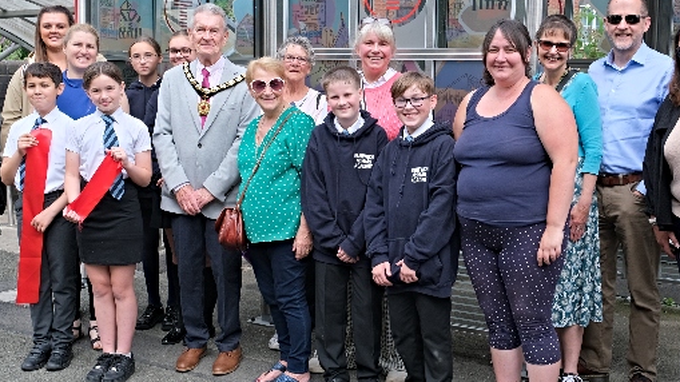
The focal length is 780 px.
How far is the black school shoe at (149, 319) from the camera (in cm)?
514.5
